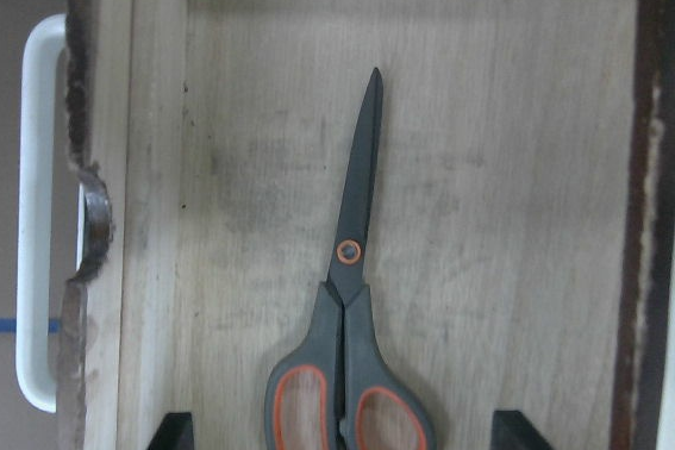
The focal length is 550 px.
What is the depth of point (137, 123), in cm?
21.2
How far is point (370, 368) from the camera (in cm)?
23.7
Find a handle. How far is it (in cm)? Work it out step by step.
Position in the image: (302, 405)
Edges: (265, 394), (336, 393)
Size in pixels = sqrt((336 - 265)**2 + (394 - 393)**2) = 71 px
Real size ~ 3.3 cm
Distance = focal length * real size / size in pixels = 550 * 3.3 / 71 = 25.6 cm
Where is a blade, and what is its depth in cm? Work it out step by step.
Position in the image: (345, 275)
Edges: (342, 298), (370, 78)
Size in pixels = sqrt((370 - 342)**2 + (298 - 78)**2) = 222 px
Real size ~ 9.6 cm
Distance = focal length * real size / size in pixels = 550 * 9.6 / 222 = 23.8 cm
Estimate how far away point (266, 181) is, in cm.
24.9
